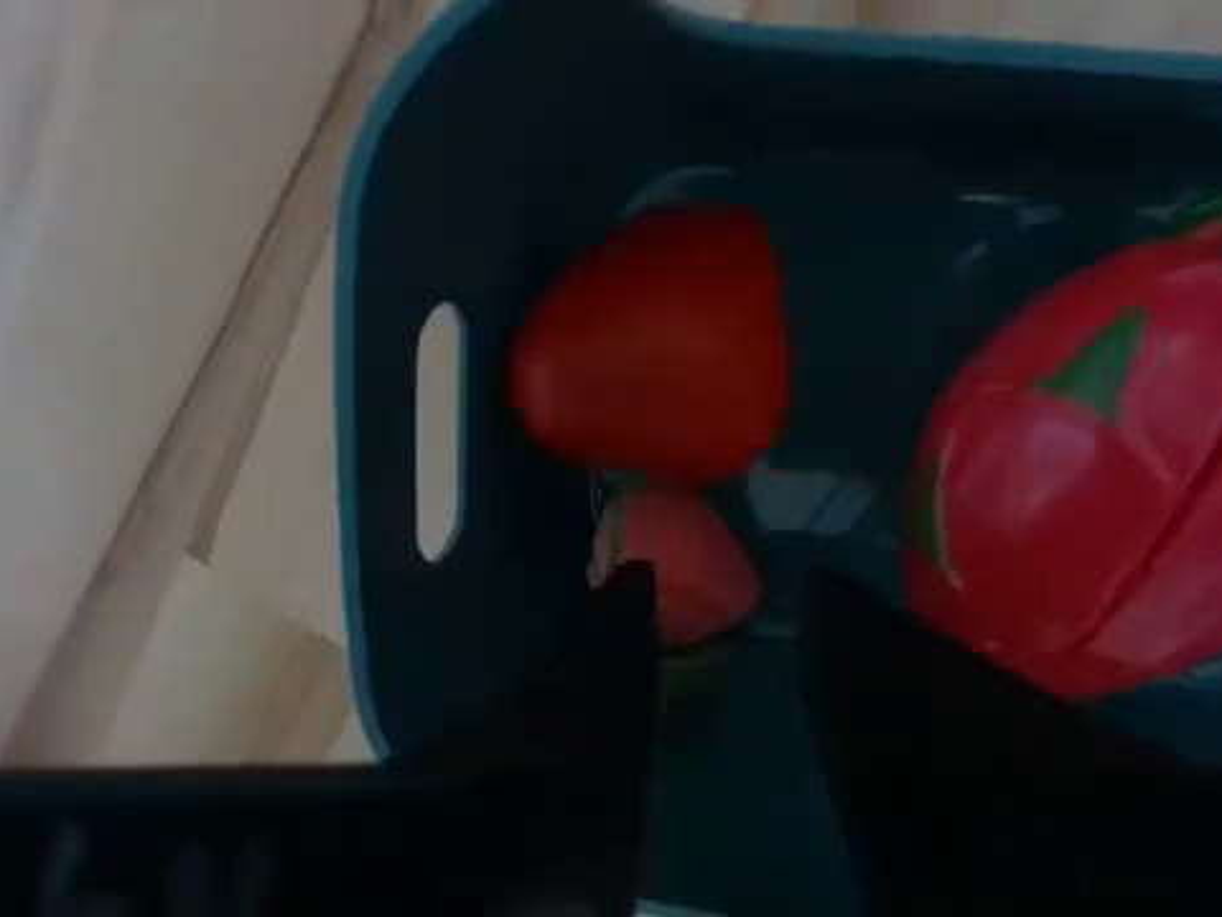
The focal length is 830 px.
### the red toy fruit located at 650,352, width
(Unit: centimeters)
3.7 centimetres.

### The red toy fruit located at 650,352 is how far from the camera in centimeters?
10.9 centimetres.

